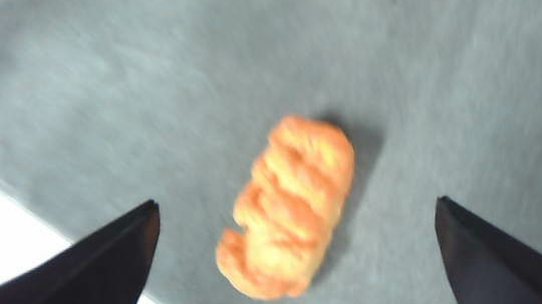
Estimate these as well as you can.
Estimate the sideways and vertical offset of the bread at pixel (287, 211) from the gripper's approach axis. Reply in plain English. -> To center the bread at pixel (287, 211) on the tool axis, the gripper moves 6 mm to the left and 76 mm down.
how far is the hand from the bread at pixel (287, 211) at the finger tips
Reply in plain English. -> The distance from the fingertips to the bread at pixel (287, 211) is 135 mm.
